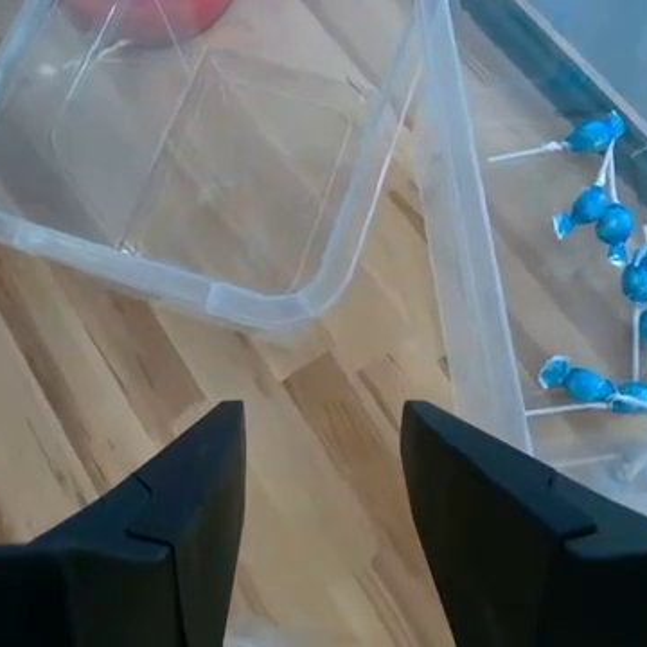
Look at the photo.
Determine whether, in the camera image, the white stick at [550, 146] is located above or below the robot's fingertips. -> above
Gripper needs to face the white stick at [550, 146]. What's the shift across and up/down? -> 18.0 cm right, 2.9 cm up
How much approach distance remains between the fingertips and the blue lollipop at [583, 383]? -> 21.7 cm
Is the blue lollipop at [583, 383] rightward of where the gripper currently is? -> yes
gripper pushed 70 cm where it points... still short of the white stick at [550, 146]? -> no
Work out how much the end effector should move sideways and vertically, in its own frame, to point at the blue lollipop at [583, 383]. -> 17.1 cm right, 10.0 cm down
